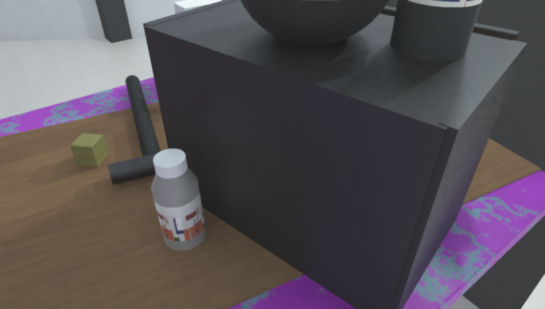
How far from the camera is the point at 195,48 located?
326 mm

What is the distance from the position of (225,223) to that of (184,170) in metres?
0.104

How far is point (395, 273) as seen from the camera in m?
0.297

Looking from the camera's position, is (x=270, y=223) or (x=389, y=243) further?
(x=270, y=223)

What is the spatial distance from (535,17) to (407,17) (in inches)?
22.63

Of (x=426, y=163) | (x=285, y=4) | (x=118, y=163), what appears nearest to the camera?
(x=426, y=163)

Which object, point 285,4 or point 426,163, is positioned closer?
point 426,163

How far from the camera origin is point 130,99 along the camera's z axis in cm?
63.6

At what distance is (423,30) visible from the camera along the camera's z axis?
284 millimetres

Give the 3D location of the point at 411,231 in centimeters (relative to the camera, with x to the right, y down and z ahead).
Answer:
(9.7, 5.4, 26.6)

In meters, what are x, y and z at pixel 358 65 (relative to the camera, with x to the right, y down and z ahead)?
(0.065, -0.066, 0.286)

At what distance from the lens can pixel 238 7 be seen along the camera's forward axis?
0.410m

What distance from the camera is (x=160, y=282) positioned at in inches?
14.76

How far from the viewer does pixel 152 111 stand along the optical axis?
64.3 cm

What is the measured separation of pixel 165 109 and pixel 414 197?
271mm

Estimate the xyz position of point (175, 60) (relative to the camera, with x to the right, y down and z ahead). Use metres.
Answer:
(-0.090, -0.087, 0.354)

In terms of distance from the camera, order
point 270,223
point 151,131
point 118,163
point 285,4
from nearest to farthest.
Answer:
1. point 285,4
2. point 270,223
3. point 118,163
4. point 151,131

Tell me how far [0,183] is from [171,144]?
9.83 inches

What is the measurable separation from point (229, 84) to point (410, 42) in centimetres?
14.7

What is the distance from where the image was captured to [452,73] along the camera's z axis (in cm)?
27.5

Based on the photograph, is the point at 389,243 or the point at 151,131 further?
the point at 151,131

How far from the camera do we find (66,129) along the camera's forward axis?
0.598 meters

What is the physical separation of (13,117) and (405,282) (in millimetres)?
649
